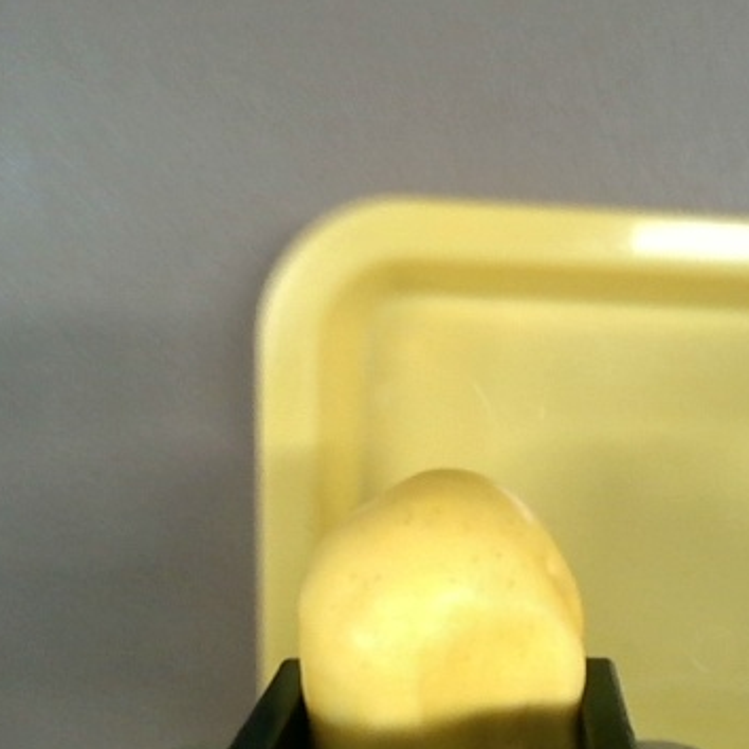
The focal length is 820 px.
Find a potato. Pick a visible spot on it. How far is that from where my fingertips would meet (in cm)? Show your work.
Where the fingertips would meet: at (448, 737), depth ~ 16.4 cm
Potato: at (439, 642), depth ~ 12.8 cm
Ahead = object depth - fingertip depth = 12.8 - 16.4 = -3.6 cm
Right of the fingertips ~ 0.1 cm
Down from the fingertips ~ -2.9 cm
Straight-line distance = sqrt(ahead**2 + right**2 + down**2) = sqrt((-3.6)**2 + 0.1**2 + (-2.9)**2) = 4.6 cm
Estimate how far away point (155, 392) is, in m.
0.223
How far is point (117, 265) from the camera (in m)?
0.216
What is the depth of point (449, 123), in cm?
21.5
